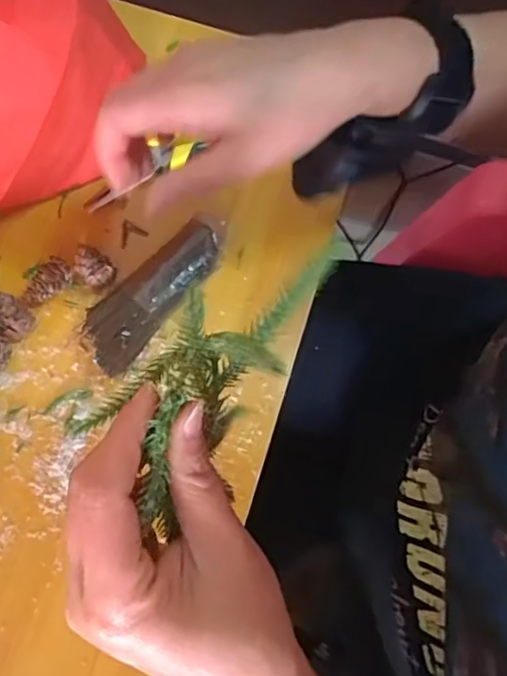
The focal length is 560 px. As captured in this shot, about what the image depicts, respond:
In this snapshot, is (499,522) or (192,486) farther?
(499,522)

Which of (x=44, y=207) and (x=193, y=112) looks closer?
(x=193, y=112)

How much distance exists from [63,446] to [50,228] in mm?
154

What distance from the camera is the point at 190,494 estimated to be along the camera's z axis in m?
0.197

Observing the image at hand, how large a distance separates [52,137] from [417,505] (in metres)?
0.297

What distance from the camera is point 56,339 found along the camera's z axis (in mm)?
363

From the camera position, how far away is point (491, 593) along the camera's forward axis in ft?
0.744

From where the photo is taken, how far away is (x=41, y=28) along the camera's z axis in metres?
0.264

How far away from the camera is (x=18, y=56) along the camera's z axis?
0.850 ft

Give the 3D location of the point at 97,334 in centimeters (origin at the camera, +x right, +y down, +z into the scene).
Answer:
(-10.2, -0.3, 34.4)

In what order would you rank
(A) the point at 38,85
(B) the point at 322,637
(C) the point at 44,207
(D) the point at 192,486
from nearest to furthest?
(D) the point at 192,486, (A) the point at 38,85, (C) the point at 44,207, (B) the point at 322,637

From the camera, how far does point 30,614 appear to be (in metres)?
0.324

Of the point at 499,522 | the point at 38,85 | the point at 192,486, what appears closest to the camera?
the point at 192,486

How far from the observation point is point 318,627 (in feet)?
1.380

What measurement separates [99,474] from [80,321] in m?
0.211

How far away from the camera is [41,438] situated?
347 mm

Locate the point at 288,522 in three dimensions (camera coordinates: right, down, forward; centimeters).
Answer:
(1.9, 13.3, 43.5)

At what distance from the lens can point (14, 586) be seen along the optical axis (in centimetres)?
32.6

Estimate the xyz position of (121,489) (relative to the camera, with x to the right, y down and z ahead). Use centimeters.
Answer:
(-4.4, 4.7, 17.6)

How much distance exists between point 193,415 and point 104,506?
4.3cm

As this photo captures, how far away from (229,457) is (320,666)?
164mm

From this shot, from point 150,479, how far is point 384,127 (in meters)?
0.215

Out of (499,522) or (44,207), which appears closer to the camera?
(499,522)
